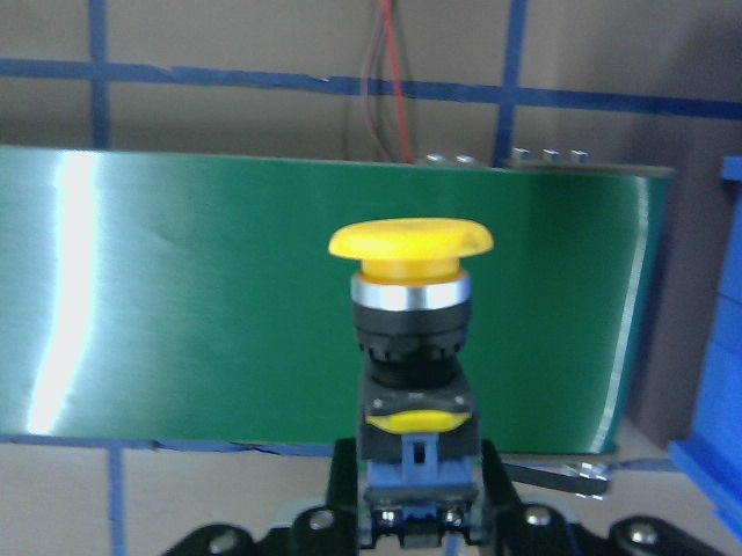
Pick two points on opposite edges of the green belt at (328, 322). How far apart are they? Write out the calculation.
Actual size ≈ 14.4 cm
Edges: (324, 443), (334, 164)
Apparent size = sqrt((334 - 324)^2 + (443 - 164)^2) = 279 px
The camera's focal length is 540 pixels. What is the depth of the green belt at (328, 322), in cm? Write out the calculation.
Distance = focal length * actual size / apparent size = 540 * 14.4 / 279 = 27.9 cm
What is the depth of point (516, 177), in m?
0.26
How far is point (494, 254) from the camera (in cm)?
26.5
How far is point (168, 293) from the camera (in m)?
0.27
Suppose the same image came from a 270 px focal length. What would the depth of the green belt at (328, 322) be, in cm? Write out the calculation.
Distance = focal length * actual size / apparent size = 270 * 14.4 / 279 = 13.9 cm
